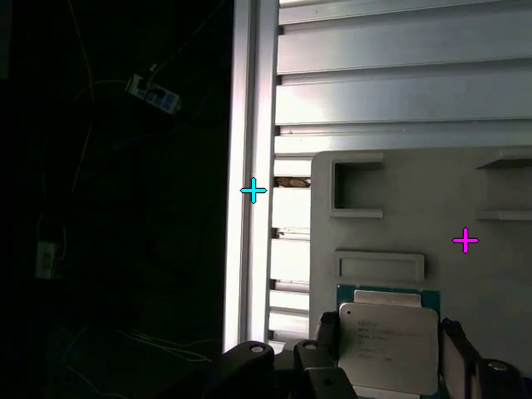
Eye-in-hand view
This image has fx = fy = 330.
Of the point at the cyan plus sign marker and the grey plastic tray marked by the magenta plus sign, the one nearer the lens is the grey plastic tray marked by the magenta plus sign.
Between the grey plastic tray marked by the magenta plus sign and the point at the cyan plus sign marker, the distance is 5.9 inches.
